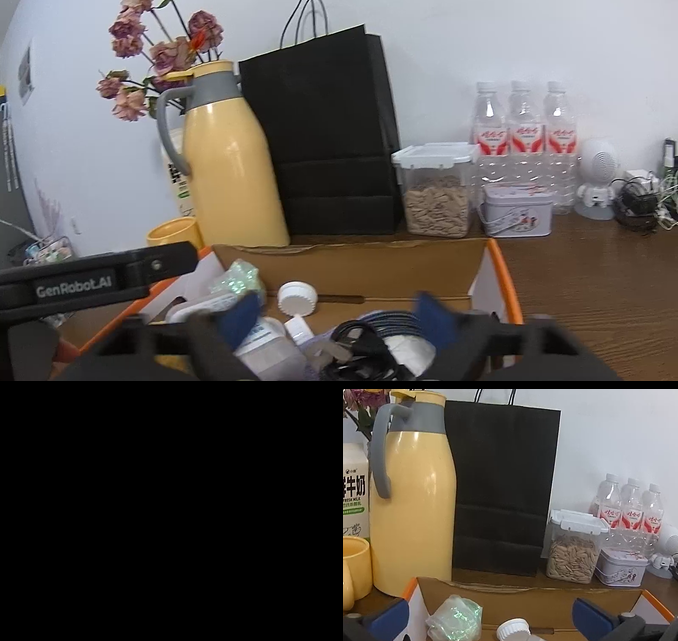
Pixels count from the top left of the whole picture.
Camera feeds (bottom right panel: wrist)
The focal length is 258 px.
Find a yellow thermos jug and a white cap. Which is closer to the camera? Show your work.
Yellow thermos jug: pixel (414, 506), depth: about 34.2 cm
White cap: pixel (514, 629), depth: about 28.5 cm
Compare the depths: 28.5 < 34.2
Closer: white cap
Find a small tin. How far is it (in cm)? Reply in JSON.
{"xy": [620, 570], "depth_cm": 48.6}
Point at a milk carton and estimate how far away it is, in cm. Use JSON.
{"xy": [350, 489], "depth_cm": 41.8}
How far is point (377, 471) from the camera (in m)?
0.29
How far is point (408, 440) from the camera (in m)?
0.32
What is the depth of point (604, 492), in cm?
55.8
